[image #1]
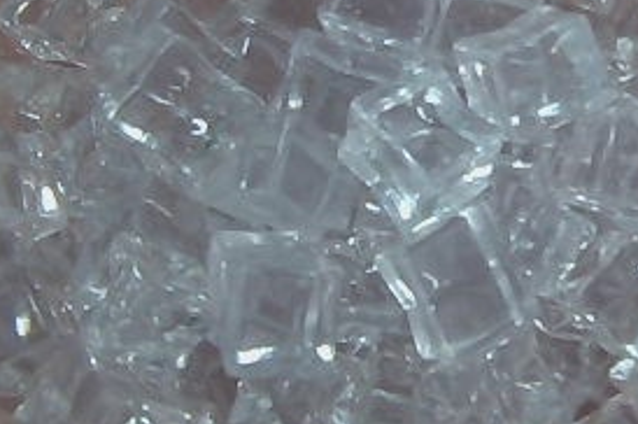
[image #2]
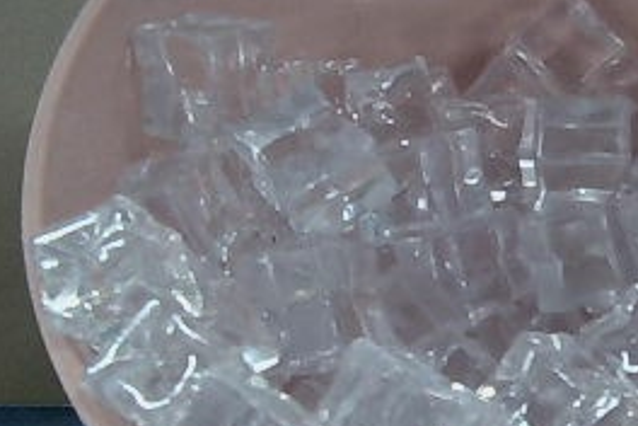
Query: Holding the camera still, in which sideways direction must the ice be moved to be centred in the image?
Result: right
